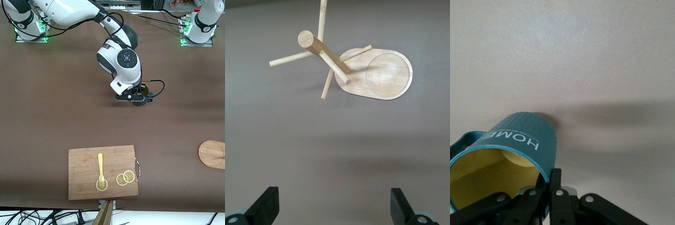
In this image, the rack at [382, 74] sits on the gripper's right.
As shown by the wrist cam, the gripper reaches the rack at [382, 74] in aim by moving up.
